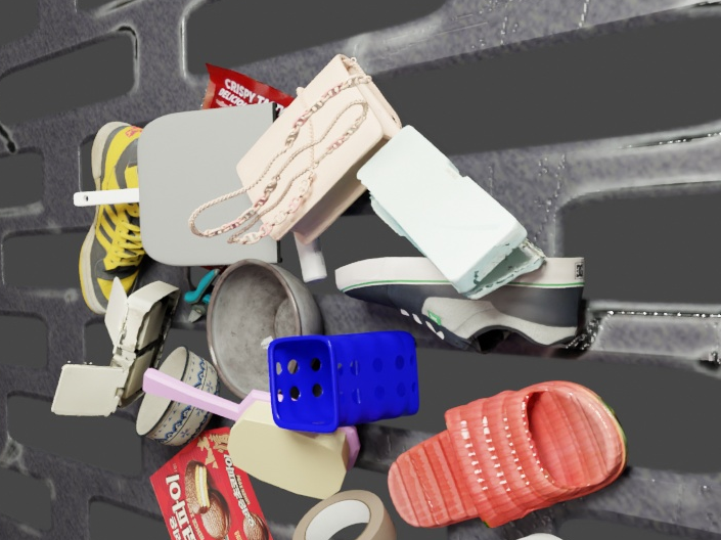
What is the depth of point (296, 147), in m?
0.782
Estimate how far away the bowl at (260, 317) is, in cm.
96.5
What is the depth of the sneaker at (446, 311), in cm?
79.0
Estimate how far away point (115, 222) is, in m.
1.087
